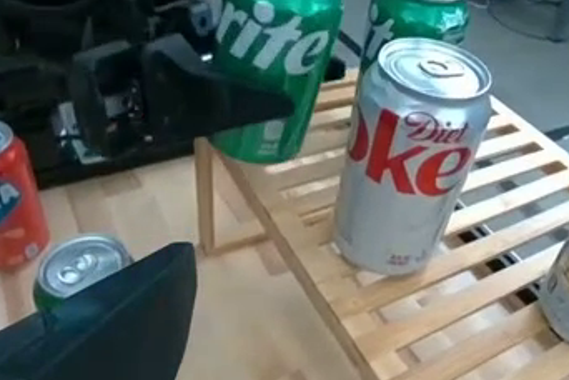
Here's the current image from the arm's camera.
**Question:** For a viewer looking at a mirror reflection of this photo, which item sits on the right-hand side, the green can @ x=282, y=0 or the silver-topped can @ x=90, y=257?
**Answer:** the silver-topped can

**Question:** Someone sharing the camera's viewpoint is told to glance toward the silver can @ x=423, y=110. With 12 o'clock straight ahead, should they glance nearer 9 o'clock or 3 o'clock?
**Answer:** 3 o'clock

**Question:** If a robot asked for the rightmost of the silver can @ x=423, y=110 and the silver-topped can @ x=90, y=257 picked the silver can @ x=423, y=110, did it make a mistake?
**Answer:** no

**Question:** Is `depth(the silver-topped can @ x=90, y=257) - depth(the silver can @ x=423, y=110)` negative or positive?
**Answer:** positive

